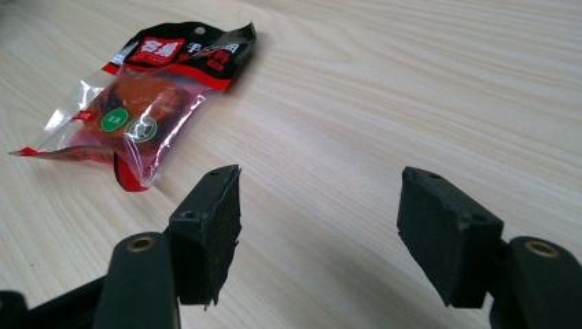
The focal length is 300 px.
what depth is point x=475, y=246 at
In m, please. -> Around 0.067 m.
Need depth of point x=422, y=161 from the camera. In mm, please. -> Around 152 mm.
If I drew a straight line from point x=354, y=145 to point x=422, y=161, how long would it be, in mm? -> Around 35 mm.
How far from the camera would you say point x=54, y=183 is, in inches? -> Around 7.7 in.
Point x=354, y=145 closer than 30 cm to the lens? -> Yes.
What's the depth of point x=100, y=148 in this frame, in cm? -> Around 17.3 cm.
